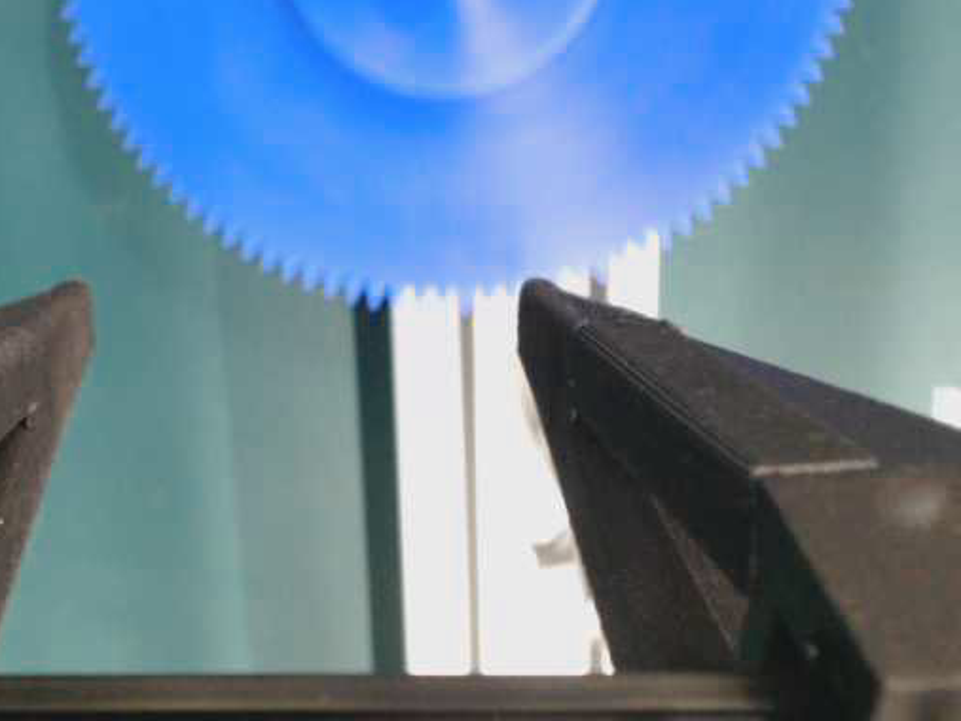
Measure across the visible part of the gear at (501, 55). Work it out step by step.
Actual size ≈ 14.8 cm
Edge pixels: (80, 55), (827, 55)
Size in the image = 827 − 80 = 747 px
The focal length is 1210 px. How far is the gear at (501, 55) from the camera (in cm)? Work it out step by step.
Distance from the camera = focal length × actual size / size in the image = 1210 × 14.8 / 747 = 24.0 cm
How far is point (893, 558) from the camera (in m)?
0.088
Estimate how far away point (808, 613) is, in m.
0.088
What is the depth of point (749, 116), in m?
0.236
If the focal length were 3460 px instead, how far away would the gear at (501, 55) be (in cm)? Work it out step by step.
Distance from the camera = focal length × actual size / size in the image = 3460 × 14.8 / 747 = 68.6 cm
